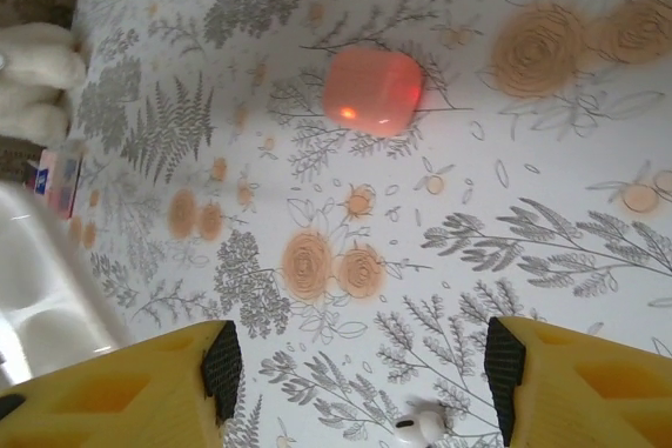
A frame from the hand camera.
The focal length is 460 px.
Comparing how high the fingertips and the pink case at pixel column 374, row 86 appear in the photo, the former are lower.
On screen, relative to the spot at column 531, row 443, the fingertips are higher.
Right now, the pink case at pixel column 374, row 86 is 6 inches from the gripper tips.
